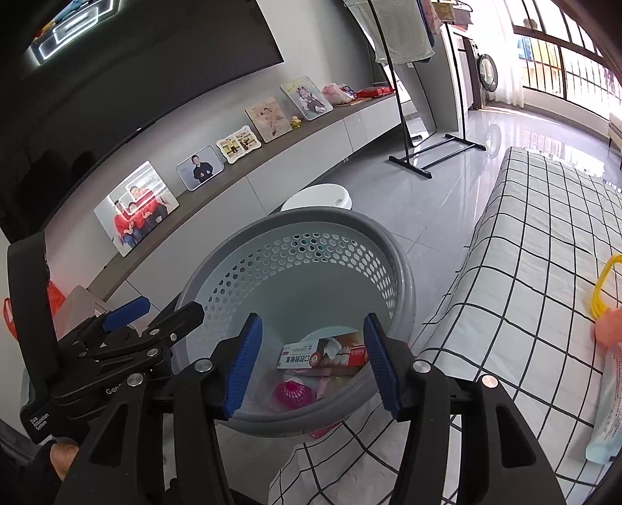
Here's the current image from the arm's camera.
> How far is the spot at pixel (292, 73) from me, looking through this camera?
99.8 cm
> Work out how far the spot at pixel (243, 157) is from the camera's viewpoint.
91.2 cm
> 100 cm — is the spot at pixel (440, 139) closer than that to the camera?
Nope
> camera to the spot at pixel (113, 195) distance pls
64.9 cm
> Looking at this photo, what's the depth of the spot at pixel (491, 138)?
124.7 cm
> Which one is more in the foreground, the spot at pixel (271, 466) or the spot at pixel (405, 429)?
The spot at pixel (405, 429)
